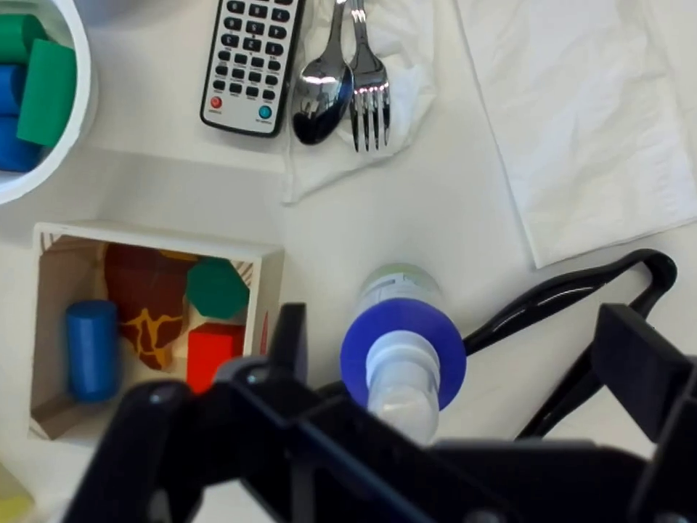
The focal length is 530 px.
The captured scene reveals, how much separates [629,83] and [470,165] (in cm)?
10.6

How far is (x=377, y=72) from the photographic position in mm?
325

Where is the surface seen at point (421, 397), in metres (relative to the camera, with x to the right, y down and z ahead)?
(0.022, 0.042, 0.163)

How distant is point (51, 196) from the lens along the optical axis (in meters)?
0.365

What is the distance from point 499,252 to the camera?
1.131 feet

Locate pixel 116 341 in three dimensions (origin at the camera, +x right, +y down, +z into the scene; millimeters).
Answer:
(-152, 53, 350)

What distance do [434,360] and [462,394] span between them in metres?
0.171

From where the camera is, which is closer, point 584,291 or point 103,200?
point 584,291

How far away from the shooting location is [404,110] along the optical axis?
0.330 metres

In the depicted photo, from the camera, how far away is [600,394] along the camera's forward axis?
1.149 feet

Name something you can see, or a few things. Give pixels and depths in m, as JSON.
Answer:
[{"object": "remote", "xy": [250, 65], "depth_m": 0.324}, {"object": "napkin", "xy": [592, 130], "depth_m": 0.331}, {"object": "white bowl", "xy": [84, 95], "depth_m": 0.295}, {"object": "bottle", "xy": [402, 313], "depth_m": 0.214}]

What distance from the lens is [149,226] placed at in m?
0.359

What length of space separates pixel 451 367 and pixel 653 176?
210 millimetres

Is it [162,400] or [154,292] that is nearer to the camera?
[162,400]

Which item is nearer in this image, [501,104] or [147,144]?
[501,104]

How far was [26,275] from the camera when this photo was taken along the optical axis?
0.372m

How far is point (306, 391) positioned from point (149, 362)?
0.927 feet

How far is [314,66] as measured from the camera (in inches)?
12.65
